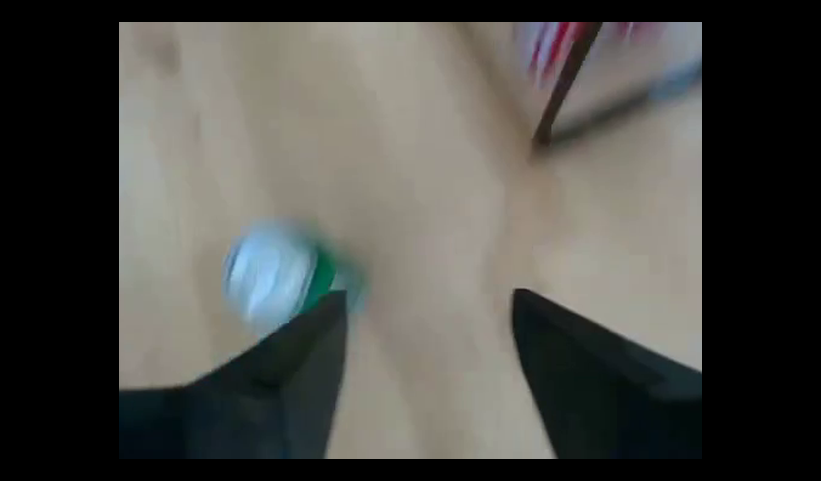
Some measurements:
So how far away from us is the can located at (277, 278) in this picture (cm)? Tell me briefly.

About 21.9 cm.

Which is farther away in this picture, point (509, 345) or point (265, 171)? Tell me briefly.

Point (265, 171), by depth.

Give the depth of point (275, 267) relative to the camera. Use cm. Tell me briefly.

It's about 22.0 cm away.

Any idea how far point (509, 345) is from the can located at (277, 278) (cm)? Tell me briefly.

18.7 cm

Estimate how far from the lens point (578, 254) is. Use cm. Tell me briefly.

I'd estimate 31.5 cm.

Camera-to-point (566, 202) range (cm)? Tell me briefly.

32.4 cm or so.

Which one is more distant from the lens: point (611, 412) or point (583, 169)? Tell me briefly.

Point (583, 169) is the more distant one.

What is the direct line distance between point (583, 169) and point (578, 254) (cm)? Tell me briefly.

About 7.1 cm, straight-line.

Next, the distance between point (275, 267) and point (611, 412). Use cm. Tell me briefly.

I get 18.8 cm.

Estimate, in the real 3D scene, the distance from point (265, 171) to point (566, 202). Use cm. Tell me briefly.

roughly 27.0 cm

